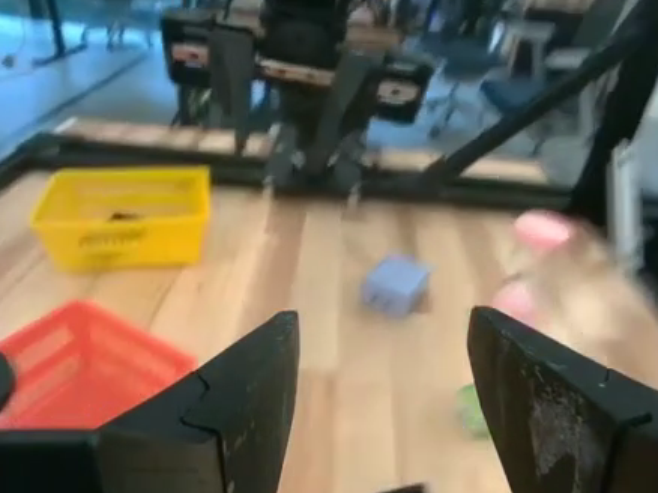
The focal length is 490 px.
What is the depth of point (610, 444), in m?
0.060
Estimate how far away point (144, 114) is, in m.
2.993
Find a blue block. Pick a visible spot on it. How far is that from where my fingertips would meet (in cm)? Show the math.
Where the fingertips would meet: pixel (390, 332), depth ~ 11.0 cm
Blue block: pixel (397, 284), depth ~ 44.0 cm
Forward = object depth - fingertip depth = 44.0 - 11.0 = 33.0 cm
Right of the fingertips ~ 3.6 cm
Down from the fingertips ~ 1.5 cm
Total distance = sqrt(forward**2 + right**2 + down**2) = sqrt(33.0**2 + 3.6**2 + 1.5**2) = 33.2 cm
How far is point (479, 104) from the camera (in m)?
3.409
